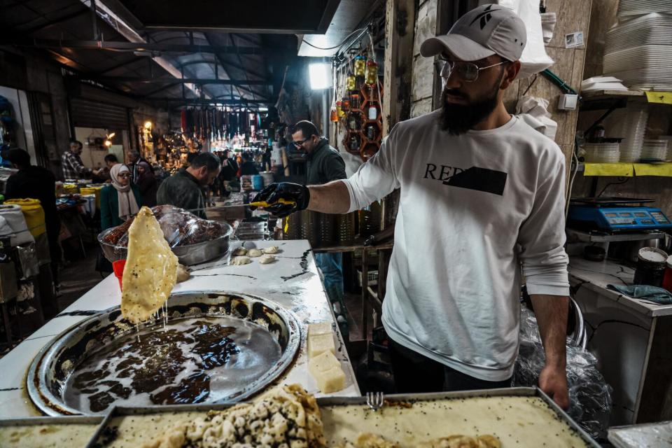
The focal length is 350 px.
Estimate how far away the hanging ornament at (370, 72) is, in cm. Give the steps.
Opposite edges: (371, 60), (370, 85)
Physical size ≈ 32.4 cm
Apparent size = √((371 - 370)² + (85 - 60)²) = 25 px
Distance = focal length · physical size / apparent size = 350 · 32.4 / 25 = 453.6 cm
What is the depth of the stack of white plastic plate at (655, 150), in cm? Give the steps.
Opposite edges: (641, 150), (667, 150)
Physical size ≈ 22.5 cm
Apparent size = 667 - 641 = 26 px
Distance = focal length · physical size / apparent size = 350 · 22.5 / 26 = 302.9 cm
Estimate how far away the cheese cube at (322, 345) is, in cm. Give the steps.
Opposite edges: (306, 345), (335, 345)
Physical size ≈ 11.4 cm
Apparent size = 335 - 306 = 29 px
Distance = focal length · physical size / apparent size = 350 · 11.4 / 29 = 137.6 cm
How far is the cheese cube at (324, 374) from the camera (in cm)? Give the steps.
Opposite edges: (319, 353), (336, 392)
Physical size ≈ 14.8 cm
Apparent size = √((336 - 319)² + (392 - 353)²) = 43 px
Distance = focal length · physical size / apparent size = 350 · 14.8 / 43 = 120.5 cm
